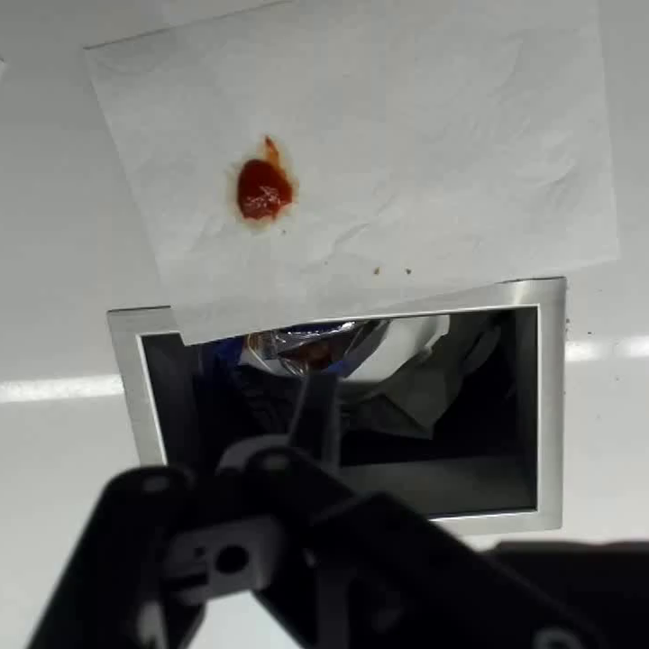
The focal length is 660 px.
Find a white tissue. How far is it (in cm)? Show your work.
Position in the image: (427, 102)
Endpoints: (135, 194), (604, 103)
Apparent size = √((604 - 135)² + (194 - 103)²) = 478 px
True size ≈ 27.7 cm
Distance from the camera = focal length · true size / apparent size = 660 · 27.7 / 478 = 38.2 cm
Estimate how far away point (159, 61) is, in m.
0.367
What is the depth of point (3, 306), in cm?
41.7
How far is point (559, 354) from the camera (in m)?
0.428
